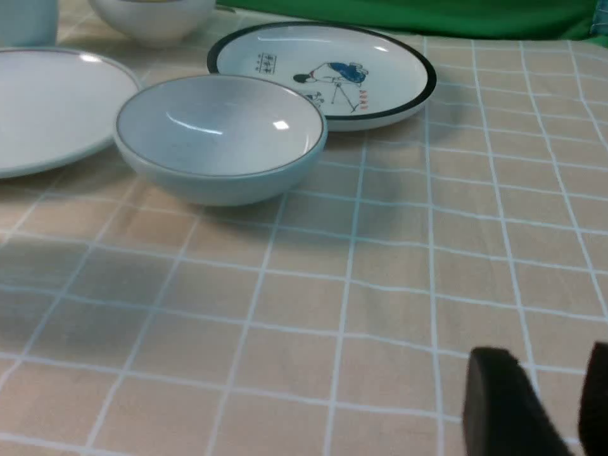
Along the camera's viewing axis, the bowl at pixel x=220, y=123 is 415 mm out.
The nearer to the camera, of pixel x=523, y=231 and pixel x=216, y=363, is pixel x=216, y=363.
Looking at pixel x=472, y=266 and pixel x=585, y=38, what sits nearer the lens is pixel x=472, y=266.
Seen from the camera, pixel x=369, y=341 lies at a depth of 288 mm.
